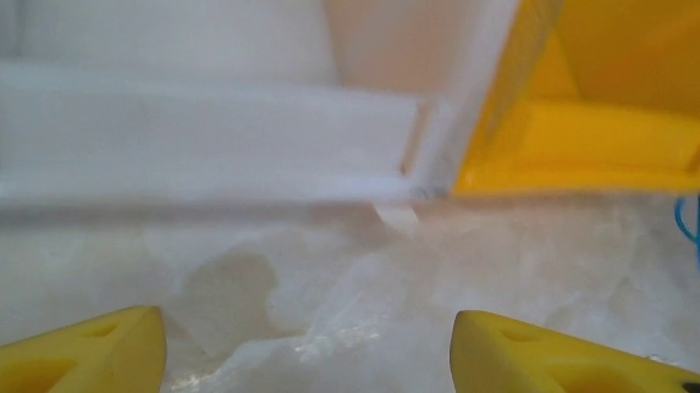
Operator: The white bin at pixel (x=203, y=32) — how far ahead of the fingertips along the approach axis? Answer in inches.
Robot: 3.5
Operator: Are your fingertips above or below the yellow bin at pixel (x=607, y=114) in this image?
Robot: below
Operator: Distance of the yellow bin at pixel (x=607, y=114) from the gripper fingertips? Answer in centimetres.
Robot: 10.8
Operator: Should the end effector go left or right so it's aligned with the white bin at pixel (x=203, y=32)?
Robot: left
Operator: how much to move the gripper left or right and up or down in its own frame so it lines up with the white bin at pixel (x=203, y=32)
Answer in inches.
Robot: left: 1.4, up: 1.6
